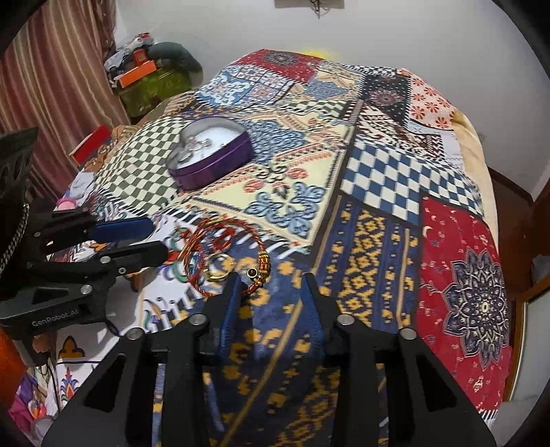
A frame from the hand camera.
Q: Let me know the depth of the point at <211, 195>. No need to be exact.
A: 17 cm
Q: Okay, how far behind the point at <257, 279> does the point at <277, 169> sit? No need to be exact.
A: 6 cm
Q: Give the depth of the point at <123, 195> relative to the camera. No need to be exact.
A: 24 cm
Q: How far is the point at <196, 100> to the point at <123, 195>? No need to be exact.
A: 30 cm
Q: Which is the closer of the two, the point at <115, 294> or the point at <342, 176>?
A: The point at <115, 294>
